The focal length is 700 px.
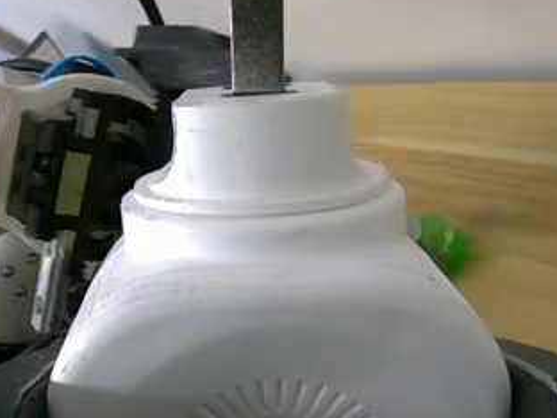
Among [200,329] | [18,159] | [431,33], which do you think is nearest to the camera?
[200,329]

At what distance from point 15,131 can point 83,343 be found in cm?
14.2

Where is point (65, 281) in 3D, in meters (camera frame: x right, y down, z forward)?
(-0.067, 0.023, 0.214)

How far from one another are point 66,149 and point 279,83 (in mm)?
129

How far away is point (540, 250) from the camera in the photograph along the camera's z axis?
40.7 cm

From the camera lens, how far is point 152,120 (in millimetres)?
223

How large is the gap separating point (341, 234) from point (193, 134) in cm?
2.1

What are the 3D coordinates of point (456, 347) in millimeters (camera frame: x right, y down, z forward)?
(20, 16, 79)

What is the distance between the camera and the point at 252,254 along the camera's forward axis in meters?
0.079

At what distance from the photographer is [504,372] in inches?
3.32

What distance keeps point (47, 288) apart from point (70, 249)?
0.017 meters

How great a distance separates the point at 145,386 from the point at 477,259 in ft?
1.274

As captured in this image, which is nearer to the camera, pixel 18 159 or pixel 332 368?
pixel 332 368

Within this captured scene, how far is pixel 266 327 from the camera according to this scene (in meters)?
0.076

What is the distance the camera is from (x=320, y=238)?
0.262 ft

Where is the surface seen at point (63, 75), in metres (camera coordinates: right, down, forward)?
(-0.068, -0.042, 0.221)

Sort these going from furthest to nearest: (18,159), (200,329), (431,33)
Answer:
1. (431,33)
2. (18,159)
3. (200,329)

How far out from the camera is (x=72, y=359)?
78 millimetres

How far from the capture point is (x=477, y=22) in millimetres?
480

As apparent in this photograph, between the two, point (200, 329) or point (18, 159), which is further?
point (18, 159)

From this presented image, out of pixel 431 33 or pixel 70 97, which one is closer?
pixel 70 97

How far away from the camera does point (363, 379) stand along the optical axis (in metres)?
0.078
